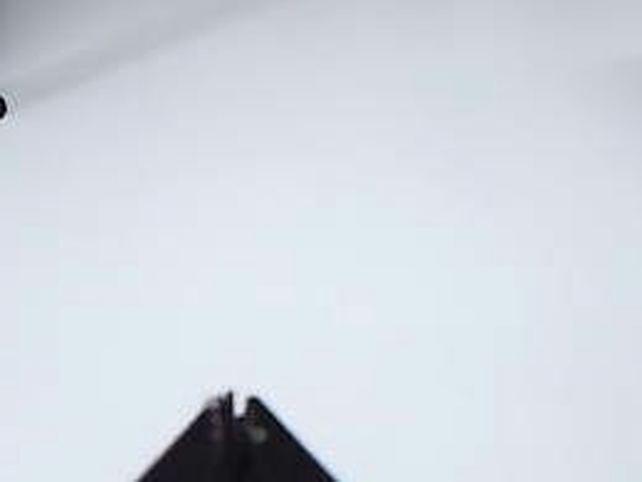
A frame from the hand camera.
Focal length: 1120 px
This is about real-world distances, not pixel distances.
As the crow flies, point (307, 362) to point (1, 278) is 0.101 meters.
In this image, the depth of point (181, 196) is roughly 0.368 meters.
Between point (1, 278) and point (366, 33), the greater distance from the camera belongs to point (366, 33).
The actual distance between point (181, 196) and point (366, 33) is close to 0.140 meters.
The z-distance from the camera to point (537, 458) is 0.272 meters.
Point (307, 362) has a depth from the camera of 0.300 meters.
From the lens, point (156, 344) is about 0.307 meters away.
